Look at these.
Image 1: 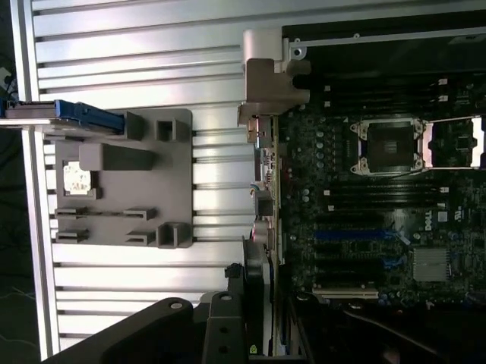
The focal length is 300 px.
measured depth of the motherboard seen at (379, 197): 0.400 meters
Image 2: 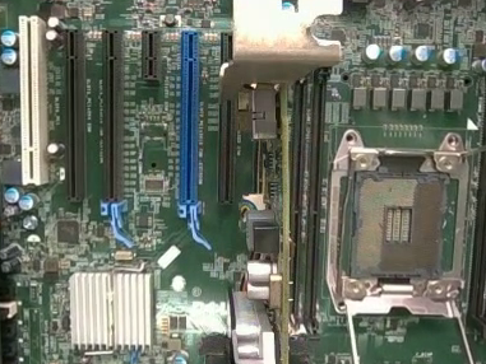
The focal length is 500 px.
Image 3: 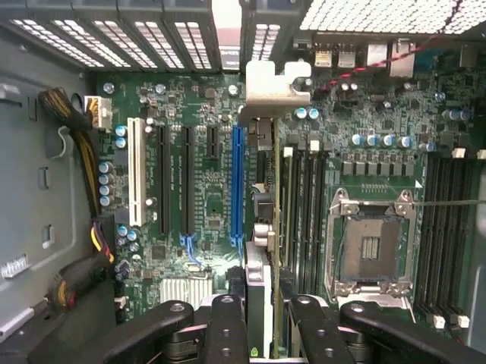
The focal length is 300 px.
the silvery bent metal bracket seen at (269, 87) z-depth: 0.116 meters
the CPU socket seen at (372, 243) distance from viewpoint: 0.258 meters
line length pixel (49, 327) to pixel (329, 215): 0.210 meters
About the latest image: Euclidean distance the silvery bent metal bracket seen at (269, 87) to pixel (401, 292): 0.235 meters
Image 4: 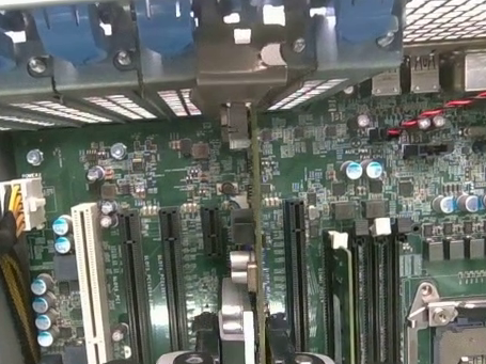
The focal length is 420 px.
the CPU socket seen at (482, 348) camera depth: 0.226 meters
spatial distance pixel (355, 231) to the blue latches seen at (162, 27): 0.144 meters
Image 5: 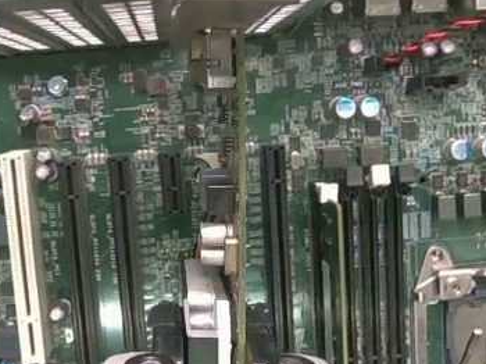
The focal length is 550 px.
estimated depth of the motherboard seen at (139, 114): 0.218 meters
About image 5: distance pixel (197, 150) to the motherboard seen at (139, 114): 0.028 meters
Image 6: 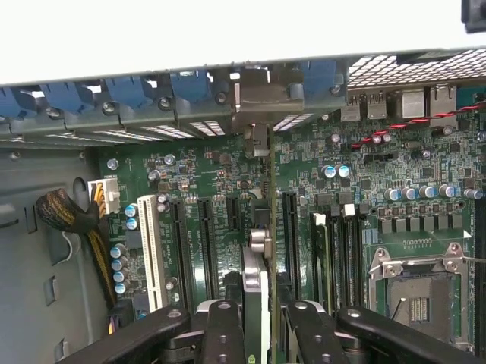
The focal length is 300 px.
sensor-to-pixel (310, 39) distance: 0.066 meters
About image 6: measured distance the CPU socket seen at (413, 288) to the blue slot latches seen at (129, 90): 0.239 meters
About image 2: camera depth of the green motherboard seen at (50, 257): 0.274 meters
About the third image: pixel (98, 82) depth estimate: 0.240 meters
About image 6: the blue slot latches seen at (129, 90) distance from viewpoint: 0.095 meters
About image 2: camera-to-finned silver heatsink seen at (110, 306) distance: 0.275 meters
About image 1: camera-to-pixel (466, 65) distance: 0.354 meters
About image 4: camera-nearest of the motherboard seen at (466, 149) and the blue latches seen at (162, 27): the blue latches
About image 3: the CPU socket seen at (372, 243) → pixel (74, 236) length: 0.244 meters
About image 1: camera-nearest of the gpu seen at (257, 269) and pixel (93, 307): the gpu seen at (257, 269)
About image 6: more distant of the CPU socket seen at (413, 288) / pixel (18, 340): the CPU socket seen at (413, 288)
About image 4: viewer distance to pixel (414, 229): 0.220 meters
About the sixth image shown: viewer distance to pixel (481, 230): 0.222 meters
